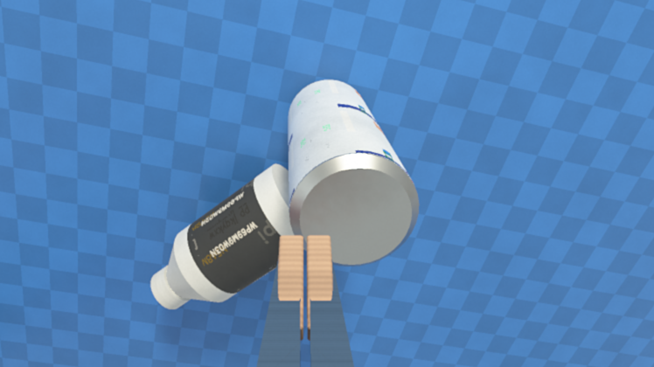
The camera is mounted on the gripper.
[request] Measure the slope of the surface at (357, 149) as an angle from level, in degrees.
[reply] 89
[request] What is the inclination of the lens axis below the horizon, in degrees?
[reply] 63
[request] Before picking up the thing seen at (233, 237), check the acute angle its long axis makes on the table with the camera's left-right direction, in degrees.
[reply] 36
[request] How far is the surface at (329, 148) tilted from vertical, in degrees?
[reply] 0
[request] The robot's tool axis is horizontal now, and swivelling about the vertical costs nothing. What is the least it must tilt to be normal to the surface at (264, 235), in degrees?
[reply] 78
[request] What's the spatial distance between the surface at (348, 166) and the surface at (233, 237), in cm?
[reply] 13
